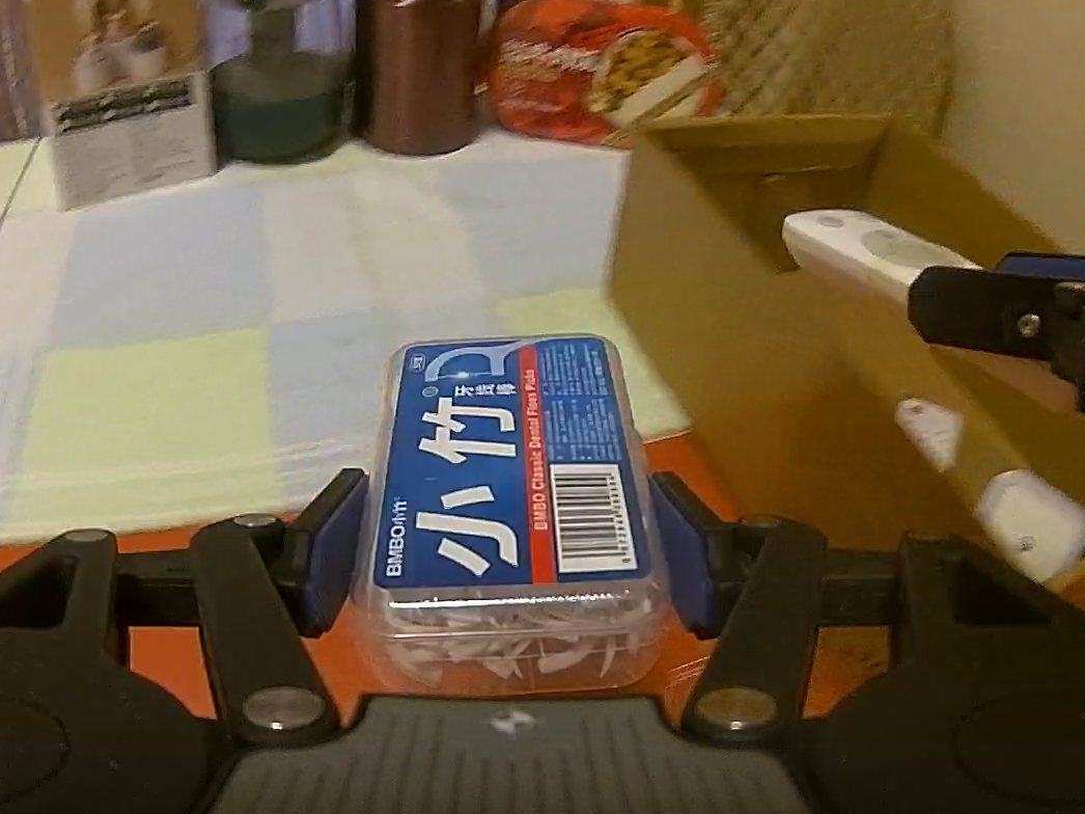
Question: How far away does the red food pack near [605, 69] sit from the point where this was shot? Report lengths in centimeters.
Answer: Approx. 65.0 centimeters.

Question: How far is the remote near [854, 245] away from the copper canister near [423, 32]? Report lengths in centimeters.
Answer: Approx. 46.4 centimeters.

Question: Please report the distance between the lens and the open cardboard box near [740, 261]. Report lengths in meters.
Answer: Approx. 0.348 meters.

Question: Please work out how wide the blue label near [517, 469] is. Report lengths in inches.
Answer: Approx. 1.8 inches.

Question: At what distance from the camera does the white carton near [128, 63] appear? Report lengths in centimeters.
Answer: Approx. 49.5 centimeters.

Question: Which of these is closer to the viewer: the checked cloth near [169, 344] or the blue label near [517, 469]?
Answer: The blue label.

